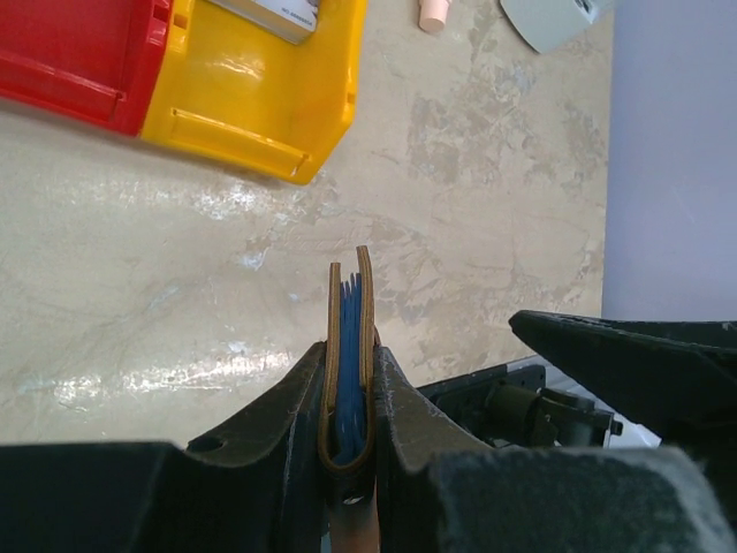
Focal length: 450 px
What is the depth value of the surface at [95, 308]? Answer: ~29.4 cm
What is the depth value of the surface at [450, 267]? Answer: ~48.8 cm
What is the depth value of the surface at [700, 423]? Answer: ~16.5 cm
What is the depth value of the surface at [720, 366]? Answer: ~14.6 cm
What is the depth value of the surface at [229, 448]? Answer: ~6.9 cm
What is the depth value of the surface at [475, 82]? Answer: ~48.7 cm
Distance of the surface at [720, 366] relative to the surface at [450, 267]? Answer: ~34.6 cm
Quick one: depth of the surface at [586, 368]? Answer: ~18.4 cm
